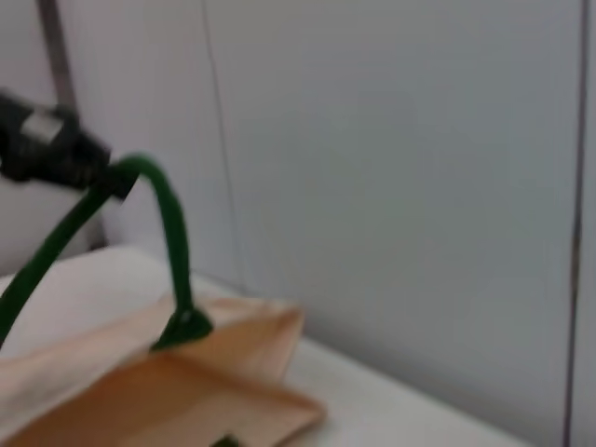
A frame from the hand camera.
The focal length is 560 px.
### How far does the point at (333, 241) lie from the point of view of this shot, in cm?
About 53.7 cm.

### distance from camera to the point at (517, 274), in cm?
About 40.8 cm.

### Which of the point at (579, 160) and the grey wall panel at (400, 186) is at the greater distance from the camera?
The grey wall panel at (400, 186).

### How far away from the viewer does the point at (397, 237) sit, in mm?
About 479 mm.

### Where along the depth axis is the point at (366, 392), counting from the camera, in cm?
About 46.7 cm.

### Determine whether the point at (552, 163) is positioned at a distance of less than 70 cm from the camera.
Yes.

